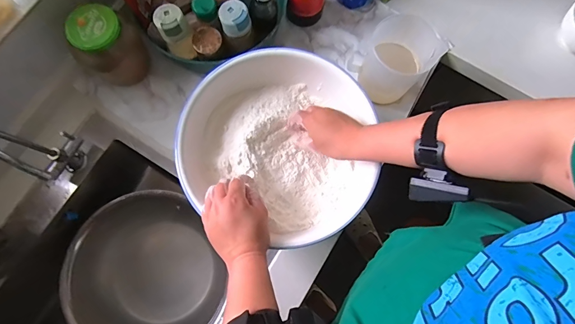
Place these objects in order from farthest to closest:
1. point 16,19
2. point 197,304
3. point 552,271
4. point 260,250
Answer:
point 197,304
point 16,19
point 260,250
point 552,271

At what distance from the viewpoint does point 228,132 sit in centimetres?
58.9

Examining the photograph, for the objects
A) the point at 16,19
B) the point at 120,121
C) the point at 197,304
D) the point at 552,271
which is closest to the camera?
the point at 552,271

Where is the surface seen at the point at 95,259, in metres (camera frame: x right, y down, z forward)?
(-0.382, 0.195, 0.674)

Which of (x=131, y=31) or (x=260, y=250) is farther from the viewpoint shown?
(x=131, y=31)

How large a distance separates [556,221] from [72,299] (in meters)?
0.742

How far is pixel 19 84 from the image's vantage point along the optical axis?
0.771m

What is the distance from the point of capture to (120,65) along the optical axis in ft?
2.064

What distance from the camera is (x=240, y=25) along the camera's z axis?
1.823 feet

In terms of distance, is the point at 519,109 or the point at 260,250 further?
the point at 260,250

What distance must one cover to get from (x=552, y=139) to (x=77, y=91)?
0.762 metres

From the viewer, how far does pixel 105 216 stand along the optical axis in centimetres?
69.4

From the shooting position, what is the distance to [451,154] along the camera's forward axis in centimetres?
37.8

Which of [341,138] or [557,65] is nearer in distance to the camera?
[341,138]

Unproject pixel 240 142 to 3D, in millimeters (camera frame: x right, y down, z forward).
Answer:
(-80, -33, 572)

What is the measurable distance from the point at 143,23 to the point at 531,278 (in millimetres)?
654

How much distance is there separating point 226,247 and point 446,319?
315mm

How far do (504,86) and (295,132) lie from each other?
459 mm

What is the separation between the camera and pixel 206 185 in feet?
1.795

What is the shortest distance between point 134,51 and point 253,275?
47.1cm

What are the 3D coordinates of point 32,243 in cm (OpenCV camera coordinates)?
(-46.3, 14.7, 61.5)

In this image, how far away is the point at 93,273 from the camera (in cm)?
66.6

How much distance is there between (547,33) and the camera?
0.821 meters
